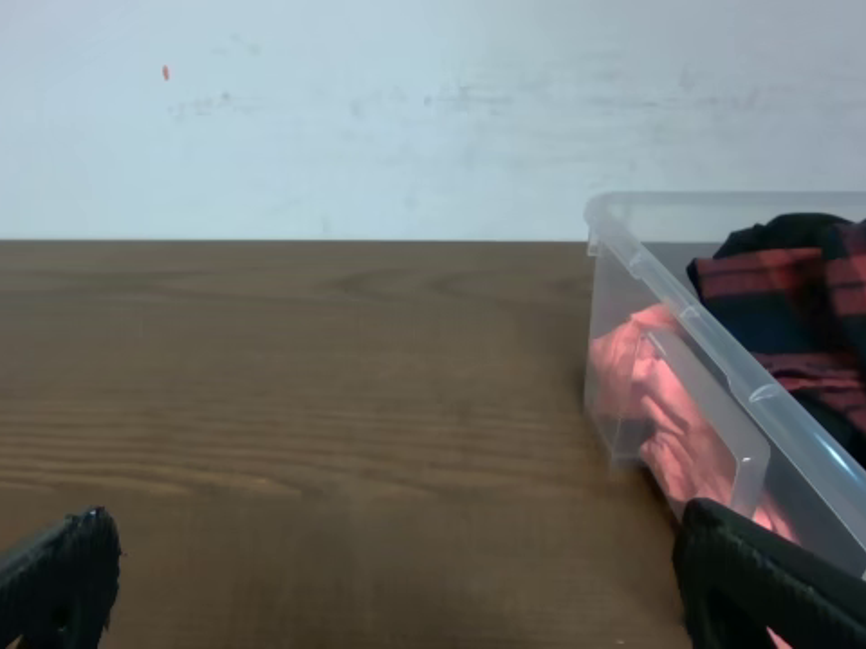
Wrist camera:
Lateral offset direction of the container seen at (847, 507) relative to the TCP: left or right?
Hmm, right.

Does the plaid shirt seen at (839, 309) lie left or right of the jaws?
Right, no doubt.

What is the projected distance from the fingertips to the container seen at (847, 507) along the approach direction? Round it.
The container seen at (847, 507): 4 cm.

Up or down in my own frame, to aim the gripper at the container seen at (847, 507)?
You'd move down.

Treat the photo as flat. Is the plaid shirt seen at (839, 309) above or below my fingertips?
In the photo, the plaid shirt seen at (839, 309) is above the fingertips.

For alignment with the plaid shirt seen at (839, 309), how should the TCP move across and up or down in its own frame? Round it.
Shift 19 cm right and 3 cm down.

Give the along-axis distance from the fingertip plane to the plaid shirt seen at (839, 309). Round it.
The plaid shirt seen at (839, 309): 15 cm.

